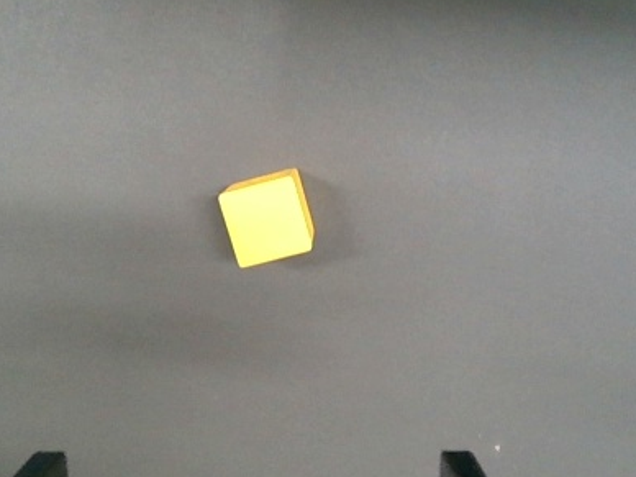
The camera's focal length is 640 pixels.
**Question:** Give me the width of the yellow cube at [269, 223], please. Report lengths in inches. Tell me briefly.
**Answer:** roughly 2.0 in

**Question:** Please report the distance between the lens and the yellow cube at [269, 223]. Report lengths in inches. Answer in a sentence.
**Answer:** The yellow cube at [269, 223] sits about 15.8 in away.

